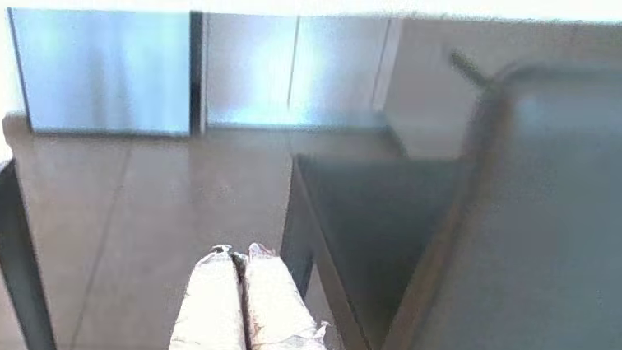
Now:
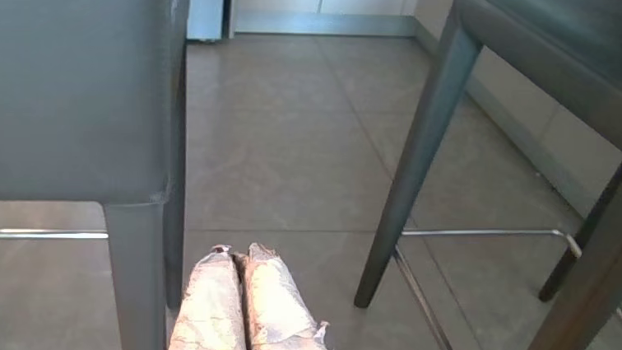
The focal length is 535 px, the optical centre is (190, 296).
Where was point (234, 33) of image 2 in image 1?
[206, 128]
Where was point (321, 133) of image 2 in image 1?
[269, 237]
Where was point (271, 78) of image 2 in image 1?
[232, 176]
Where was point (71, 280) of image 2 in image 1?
out of view
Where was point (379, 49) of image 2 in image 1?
[348, 145]
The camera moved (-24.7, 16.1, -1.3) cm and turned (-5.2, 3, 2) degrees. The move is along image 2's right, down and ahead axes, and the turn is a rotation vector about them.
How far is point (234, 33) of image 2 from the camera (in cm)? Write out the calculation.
In image 1: (206, 128)
Lens distortion: small
With the camera's turn undone = (206, 128) rotated by (5.2, -3, -2) degrees = (171, 73)
Shift in x = 171 - 234 = -63 px
Pixels from centre = 171 - 190 = -19 px
Depth = (focal length × move right - pixels from centre × move ahead) / shift = (535 × (-24.7) - (-19) × (-1.3)) / (-63) = (-13214.5 - 24.7) / (-63) = -13239.2 / (-63) = 210.1 cm
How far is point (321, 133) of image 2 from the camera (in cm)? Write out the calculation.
In image 1: (269, 237)
Lens distortion: small
With the camera's turn undone = (269, 237) rotated by (5.2, -3, -2) degrees = (239, 185)
Shift in x = 239 - 321 = -82 px
Pixels from centre = 239 - 190 = 49 px
Depth = (focal length × move right - pixels from centre × move ahead) / shift = (535 × (-24.7) - 49 × (-1.3)) / (-82) = (-13214.5 - (-63.7)) / (-82) = -13150.8 / (-82) = 160.4 cm
